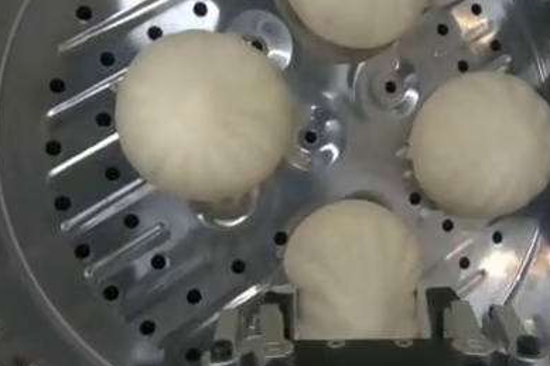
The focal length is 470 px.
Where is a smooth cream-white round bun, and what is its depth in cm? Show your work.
Pixel: (202, 115)
Edges: (117, 106), (290, 125)
Apparent span = √((290 − 117)² + (125 − 106)²) = 174 px
Actual span ≈ 7.0 cm
Depth = focal length × actual span / apparent span = 470 × 7.0 / 174 = 18.9 cm
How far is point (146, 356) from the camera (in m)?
0.214
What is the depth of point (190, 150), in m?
0.184
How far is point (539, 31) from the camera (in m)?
0.243
